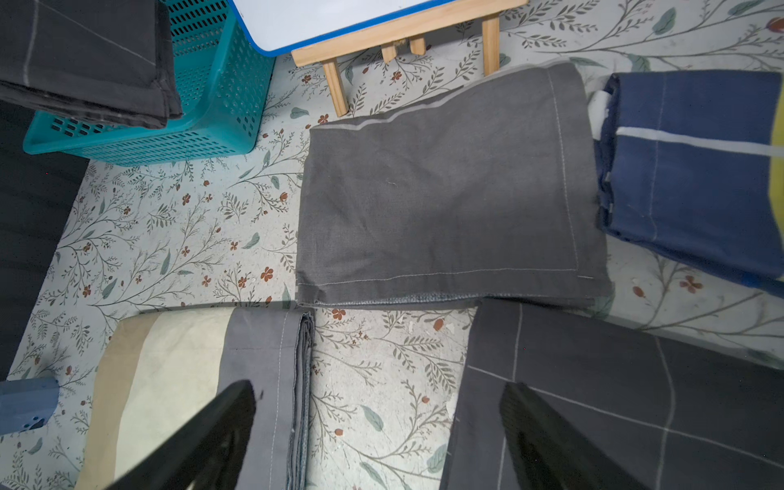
to get to the white strip at [660, 136], which way does the gripper go and how far on each axis
8.8 inches right, 2.3 inches up and 6.8 inches forward
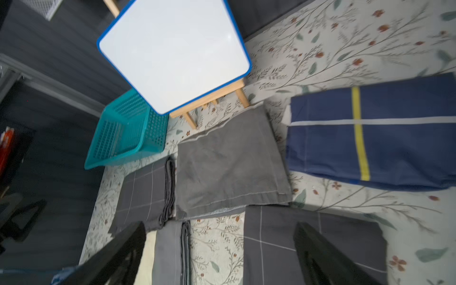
to get to the white strip at [406, 122], which way does the gripper go and how far on each axis
10.9 inches right, 0.1 inches up and 6.6 inches forward
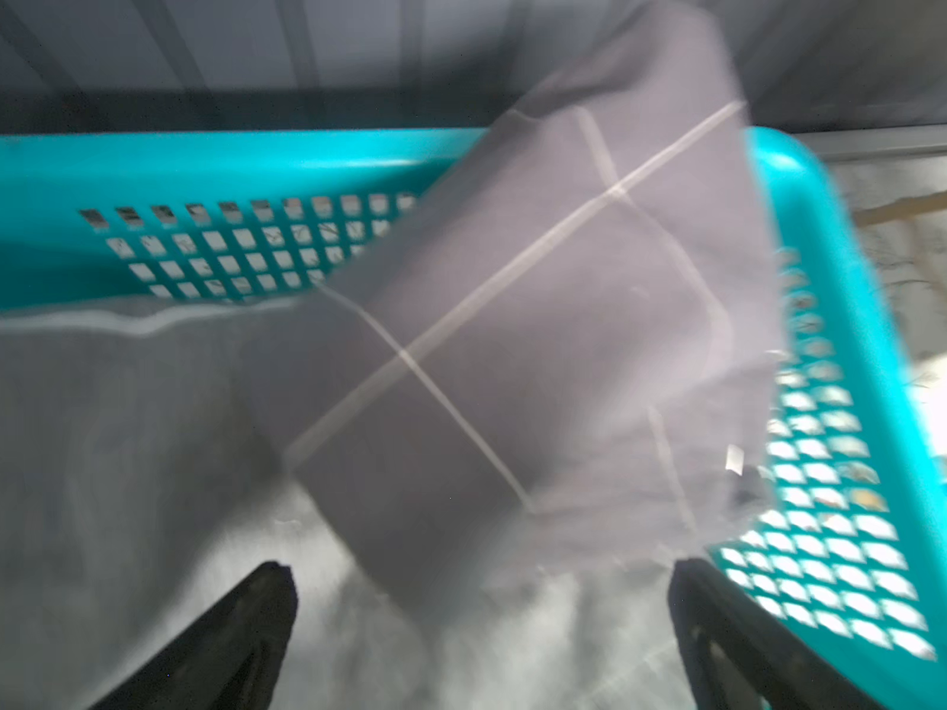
to get to the white strip at [413, 365], which way does the gripper go and how far on each axis
0.6 inches left, 1.6 inches up and 1.0 inches forward
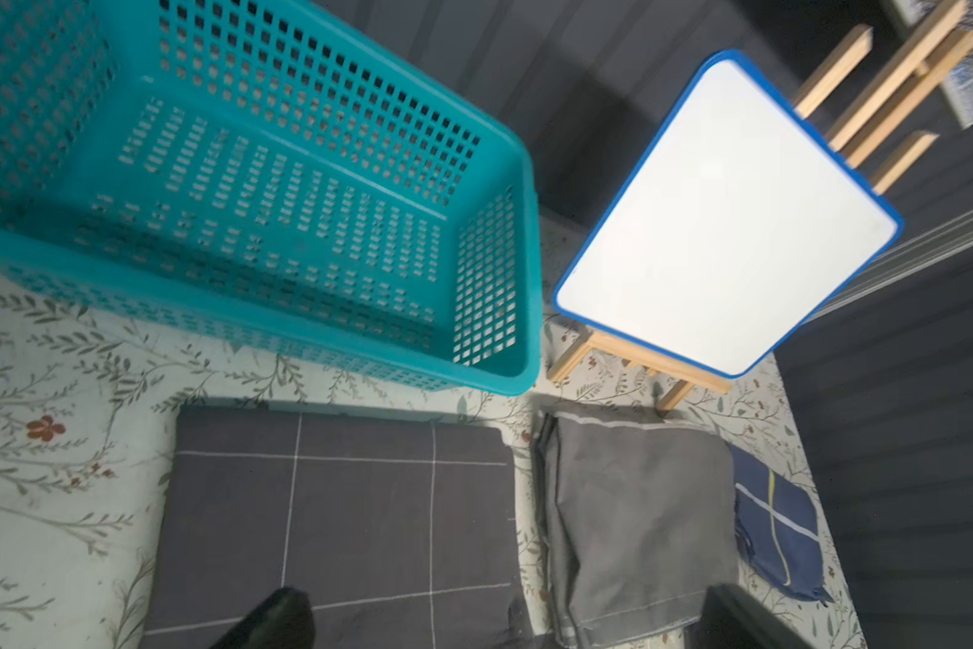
to get to the teal basket at [200, 166], which way does the gripper go and how far on each axis
9.4 inches left, 2.9 inches up and 11.9 inches forward
